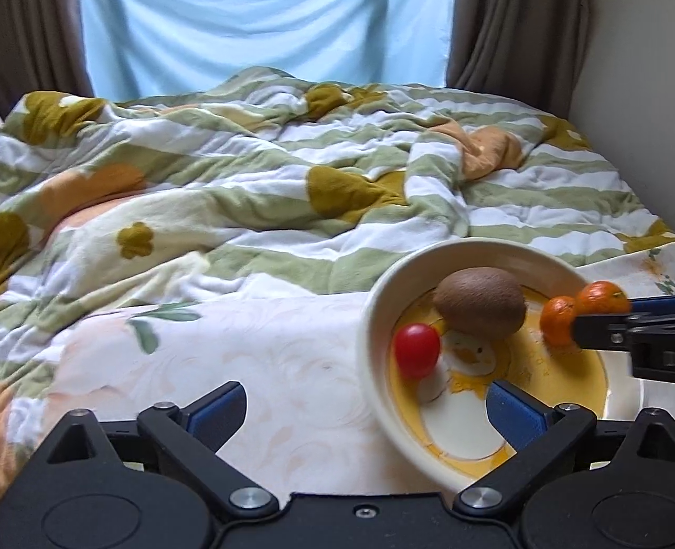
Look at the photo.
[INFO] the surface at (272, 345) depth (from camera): 25.5 centimetres
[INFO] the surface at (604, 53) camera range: 83.5 centimetres
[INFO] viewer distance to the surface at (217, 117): 75.1 centimetres
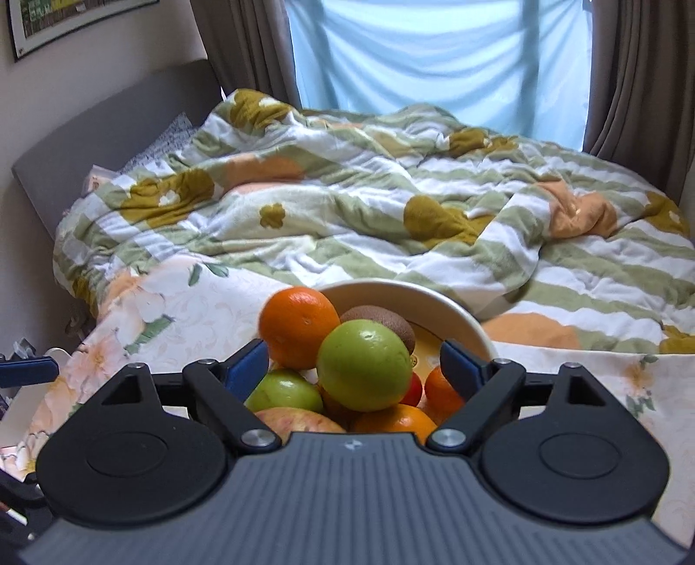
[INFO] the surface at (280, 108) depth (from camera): 90.2 centimetres
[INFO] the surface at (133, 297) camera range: 33.5 centimetres
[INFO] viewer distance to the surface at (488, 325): 43.3 centimetres
